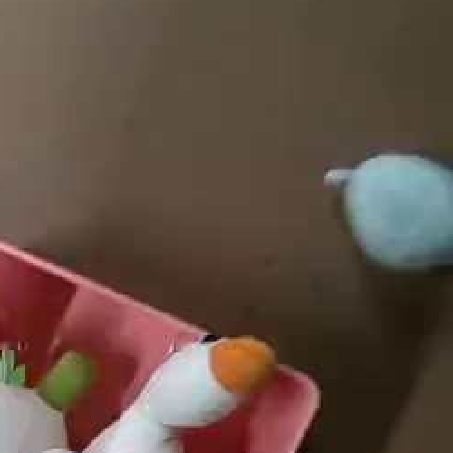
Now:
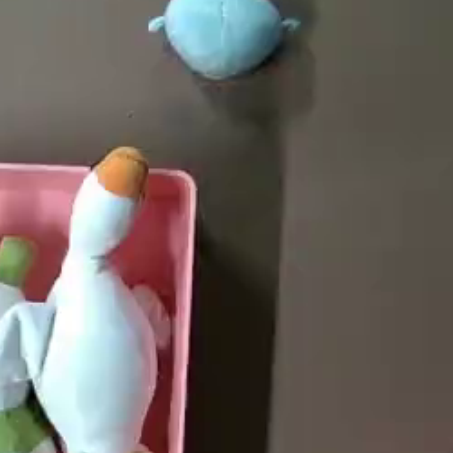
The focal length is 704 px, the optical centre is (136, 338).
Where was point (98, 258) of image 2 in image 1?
[170, 428]
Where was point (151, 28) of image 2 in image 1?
[328, 179]
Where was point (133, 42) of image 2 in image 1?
[302, 188]
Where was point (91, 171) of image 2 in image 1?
[202, 342]
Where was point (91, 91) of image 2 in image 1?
[231, 218]
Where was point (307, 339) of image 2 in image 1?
out of view
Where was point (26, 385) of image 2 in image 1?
out of view
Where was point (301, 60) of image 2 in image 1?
out of view
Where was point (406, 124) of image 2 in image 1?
out of view
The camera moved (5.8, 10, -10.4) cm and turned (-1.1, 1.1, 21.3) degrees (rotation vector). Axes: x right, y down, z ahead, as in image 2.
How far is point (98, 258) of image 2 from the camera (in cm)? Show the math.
In image 1: (170, 428)
Lens distortion: small
Corrected for the turn = (170, 428) rotated by (1.1, -1.1, -21.3) degrees = (184, 399)
Parallax in y = 399 - 258 = 141 px
Pixels from centre = 399 - 338 = 61 px
Depth = (focal length * move down - pixels from centre * move ahead) / parallax = (704 * 10 - 61 * (-10.4)) / 141 = (7040 - (-634.4)) / 141 = 7674.4 / 141 = 54.4 cm
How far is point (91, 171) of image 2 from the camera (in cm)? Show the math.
In image 1: (202, 342)
Lens distortion: small
Corrected for the turn = (202, 342) rotated by (1.1, -1.1, -21.3) degrees = (183, 307)
Parallax in y = 307 - 171 = 136 px
Pixels from centre = 307 - 338 = -31 px
Depth = (focal length * move down - pixels from centre * move ahead) / parallax = (704 * 10 - (-31) * (-10.4)) / 136 = (7040 - 322.4) / 136 = 6717.6 / 136 = 49.4 cm
